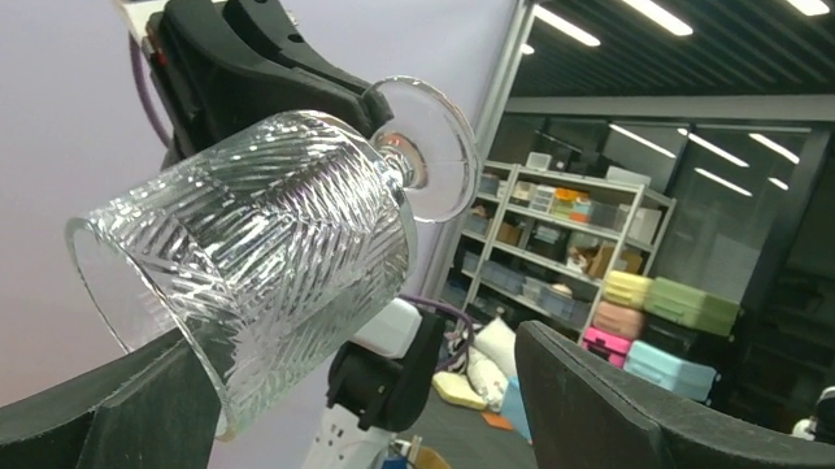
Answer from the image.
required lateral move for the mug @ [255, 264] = Left
